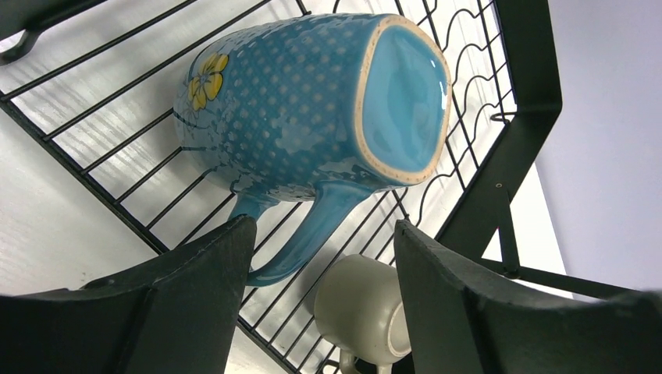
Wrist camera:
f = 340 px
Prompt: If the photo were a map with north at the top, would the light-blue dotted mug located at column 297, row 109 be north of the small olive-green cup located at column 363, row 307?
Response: Yes

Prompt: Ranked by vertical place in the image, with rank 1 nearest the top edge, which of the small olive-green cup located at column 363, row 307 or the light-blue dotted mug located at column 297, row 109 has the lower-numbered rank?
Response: The light-blue dotted mug

